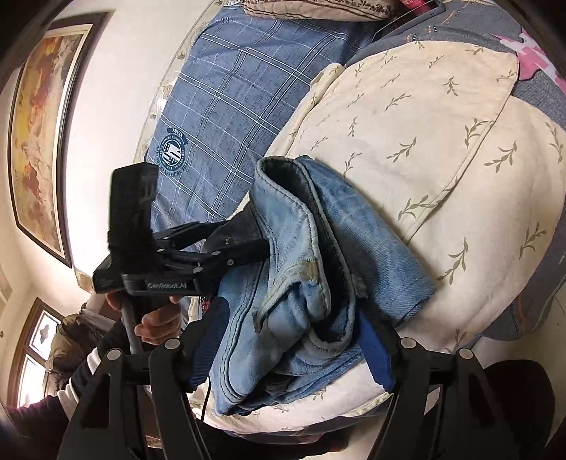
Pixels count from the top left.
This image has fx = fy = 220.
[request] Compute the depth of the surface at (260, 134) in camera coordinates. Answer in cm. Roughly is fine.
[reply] Somewhere near 51 cm.
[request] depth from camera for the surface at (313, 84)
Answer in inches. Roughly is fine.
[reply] It's about 15 in away.
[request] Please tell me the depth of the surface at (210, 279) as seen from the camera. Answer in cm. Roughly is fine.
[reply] The surface at (210, 279) sits about 15 cm away.
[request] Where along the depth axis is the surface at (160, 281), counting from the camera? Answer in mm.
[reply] The depth is 144 mm.
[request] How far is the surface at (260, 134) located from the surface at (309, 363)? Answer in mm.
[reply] It's about 535 mm.
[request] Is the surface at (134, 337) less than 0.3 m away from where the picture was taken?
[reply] yes
